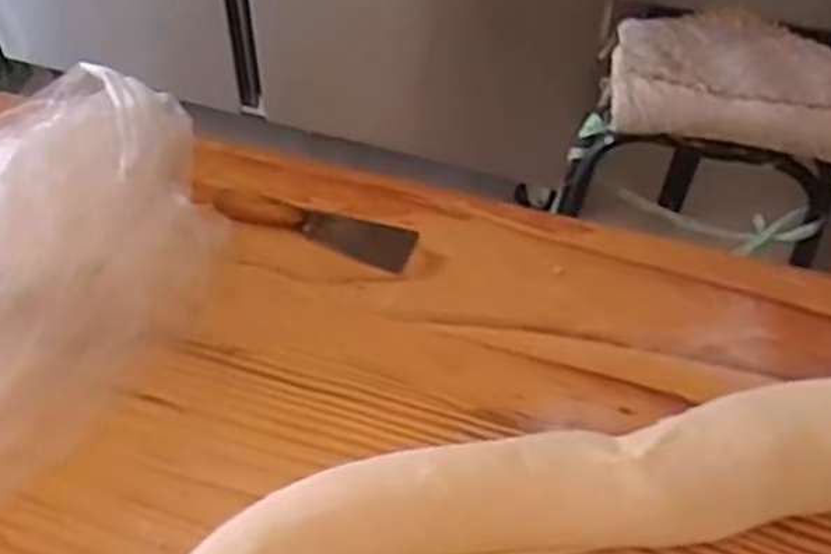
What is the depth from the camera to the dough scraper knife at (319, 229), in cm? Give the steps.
Opposite edges: (212, 206), (414, 251)
True span across the view ~ 16.4 cm
Span in the image = sqrt((414 - 212)**2 + (251 - 206)**2) = 207 px
Focal length ~ 890 px
Depth = focal length * true span / span in the image = 890 * 16.4 / 207 = 70.5 cm
